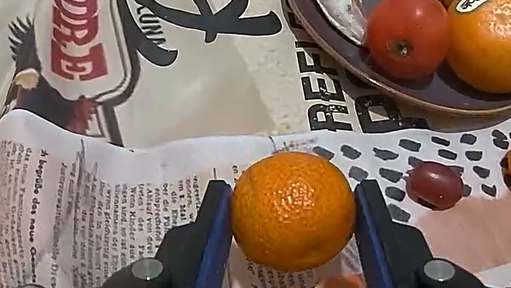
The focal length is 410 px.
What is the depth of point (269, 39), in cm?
23.8
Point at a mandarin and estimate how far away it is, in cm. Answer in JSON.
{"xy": [293, 212], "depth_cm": 10.2}
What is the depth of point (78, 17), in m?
0.241
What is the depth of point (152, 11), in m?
0.246
